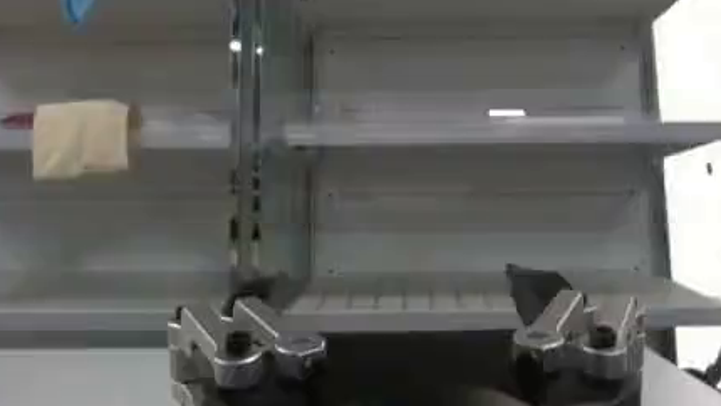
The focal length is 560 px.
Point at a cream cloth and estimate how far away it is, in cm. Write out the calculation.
Location: (77, 130)
Opposite edges: (32, 140), (126, 140)
Span in pixels = 126 − 32 = 94 px
Physical span ≈ 19.1 cm
Distance from the camera = focal length × physical span ÷ span in pixels = 560 × 19.1 ÷ 94 = 113.8 cm
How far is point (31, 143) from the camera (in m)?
1.121
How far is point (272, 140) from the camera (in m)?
1.078
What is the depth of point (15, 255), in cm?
147.4
